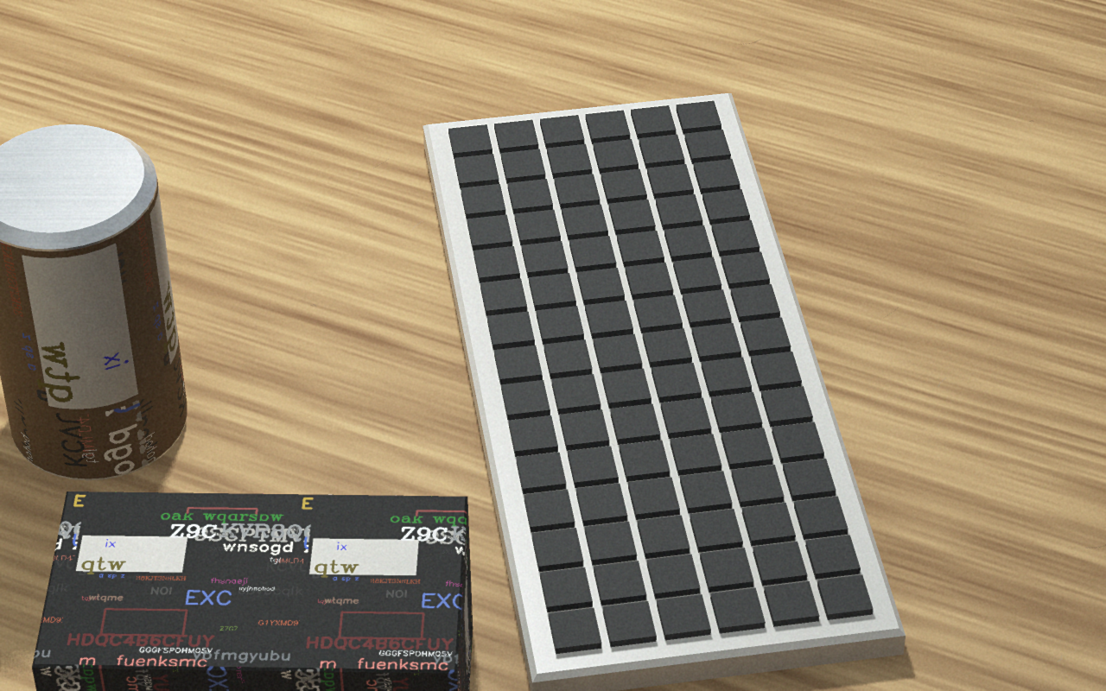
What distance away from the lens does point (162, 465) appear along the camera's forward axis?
1.079 m

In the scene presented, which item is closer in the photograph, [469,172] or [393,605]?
[393,605]

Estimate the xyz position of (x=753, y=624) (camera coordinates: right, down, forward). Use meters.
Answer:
(0.069, 0.096, 0.999)

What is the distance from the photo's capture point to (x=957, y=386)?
1.106 meters

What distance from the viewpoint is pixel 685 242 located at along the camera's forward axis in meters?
1.141

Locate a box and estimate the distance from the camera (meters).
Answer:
[257,593], 0.941 meters

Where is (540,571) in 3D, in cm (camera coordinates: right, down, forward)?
(-0.4, 7.9, 102.0)

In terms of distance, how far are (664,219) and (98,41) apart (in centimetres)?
27.9

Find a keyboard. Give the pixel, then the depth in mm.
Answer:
(651, 402), 1080 mm

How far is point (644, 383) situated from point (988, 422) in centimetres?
13.0

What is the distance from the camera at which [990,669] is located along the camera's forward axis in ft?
3.298

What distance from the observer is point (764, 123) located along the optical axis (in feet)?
4.003

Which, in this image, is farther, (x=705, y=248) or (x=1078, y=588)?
(x=705, y=248)

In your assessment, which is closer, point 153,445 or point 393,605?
point 393,605

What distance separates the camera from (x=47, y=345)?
102.1 centimetres

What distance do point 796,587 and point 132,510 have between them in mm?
230

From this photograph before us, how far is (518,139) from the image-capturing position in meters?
1.187

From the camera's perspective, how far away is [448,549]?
954 mm

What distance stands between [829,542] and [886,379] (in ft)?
0.344
